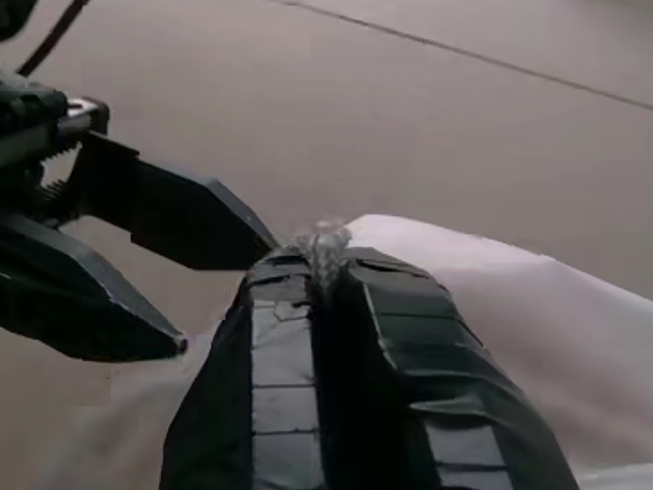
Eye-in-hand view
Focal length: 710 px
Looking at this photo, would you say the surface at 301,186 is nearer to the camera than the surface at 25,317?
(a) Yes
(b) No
b
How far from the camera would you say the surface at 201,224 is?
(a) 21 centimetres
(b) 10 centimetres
a
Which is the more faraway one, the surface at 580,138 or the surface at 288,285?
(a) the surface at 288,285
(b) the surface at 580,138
b
